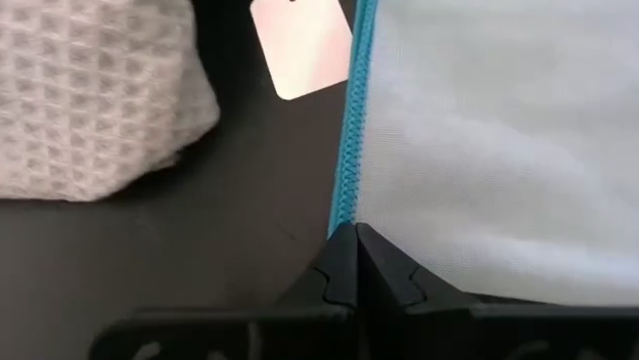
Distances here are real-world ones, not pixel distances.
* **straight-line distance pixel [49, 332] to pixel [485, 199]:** 16.1 cm
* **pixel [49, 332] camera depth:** 11.8 cm
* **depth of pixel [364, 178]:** 11.6 cm
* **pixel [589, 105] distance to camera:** 11.6 cm
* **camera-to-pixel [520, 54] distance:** 12.3 cm
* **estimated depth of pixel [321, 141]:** 12.0 cm
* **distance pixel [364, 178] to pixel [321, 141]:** 2.0 cm
